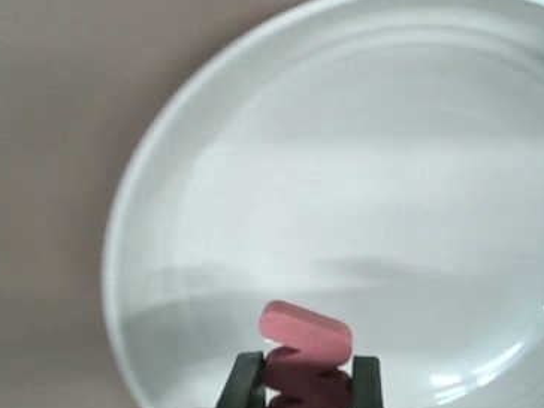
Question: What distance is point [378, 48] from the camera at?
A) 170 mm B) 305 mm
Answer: A

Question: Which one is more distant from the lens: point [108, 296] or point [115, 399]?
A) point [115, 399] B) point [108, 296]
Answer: A

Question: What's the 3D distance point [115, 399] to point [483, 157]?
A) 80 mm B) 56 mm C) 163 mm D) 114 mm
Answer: C

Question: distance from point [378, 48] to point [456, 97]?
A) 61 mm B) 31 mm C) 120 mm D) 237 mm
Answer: B

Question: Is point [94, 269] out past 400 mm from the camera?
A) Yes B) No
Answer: B

